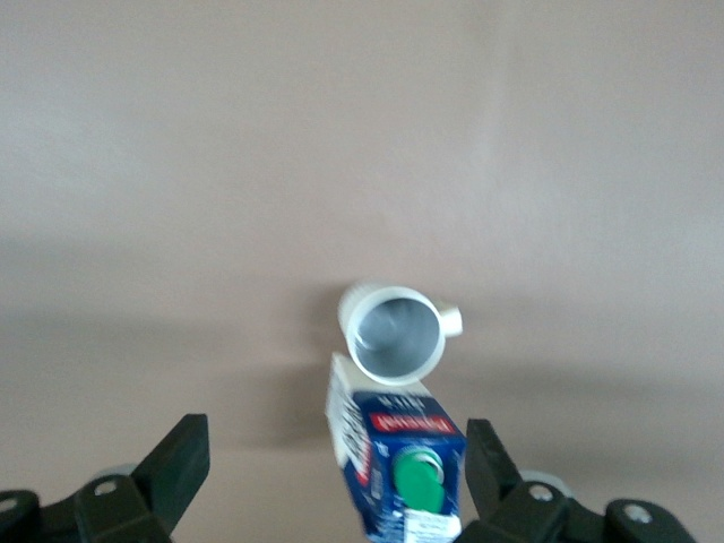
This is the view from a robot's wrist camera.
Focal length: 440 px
Distance from the claw tips to the cup seen at [391, 332] is estimated at 0.309 m.
For the jaws to point directly at the milk seen at [395, 458], the camera frame direction is down.
The lateral move that lines the hand up with the milk seen at [395, 458] is 0.029 m to the right.
Projected onto the approach axis, the distance from the fingertips to the milk seen at [395, 458] comes to 0.110 m.
